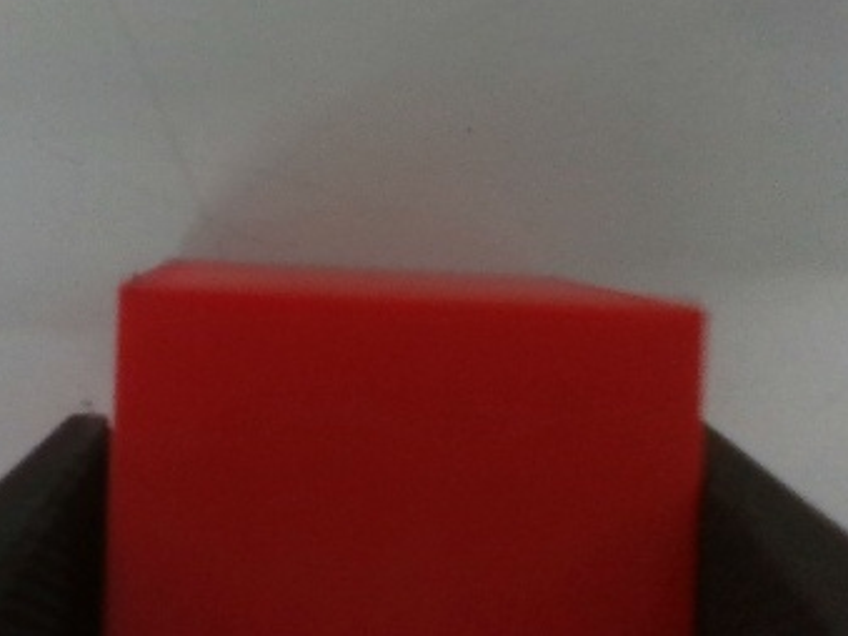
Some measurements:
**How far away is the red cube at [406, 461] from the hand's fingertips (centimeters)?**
2.3

